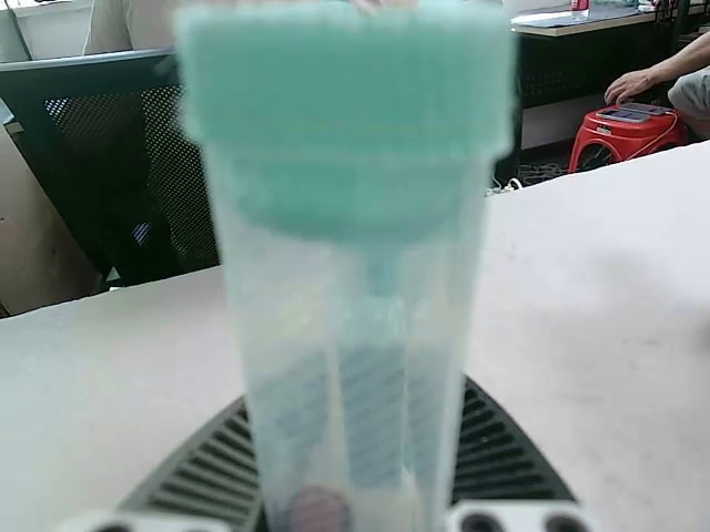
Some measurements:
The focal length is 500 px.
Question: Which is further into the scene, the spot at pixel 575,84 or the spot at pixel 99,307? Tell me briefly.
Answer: Looks like the spot at pixel 575,84.

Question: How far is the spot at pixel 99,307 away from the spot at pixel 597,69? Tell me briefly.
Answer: Close to 215.6 cm.

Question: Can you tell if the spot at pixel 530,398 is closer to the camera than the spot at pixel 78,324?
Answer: yep

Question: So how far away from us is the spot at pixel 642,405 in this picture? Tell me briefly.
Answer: Approximately 25.4 cm.

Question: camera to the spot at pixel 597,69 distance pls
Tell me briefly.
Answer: Estimated at 203.5 cm.

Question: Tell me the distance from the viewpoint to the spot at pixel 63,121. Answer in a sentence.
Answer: I'd estimate 55.0 cm.

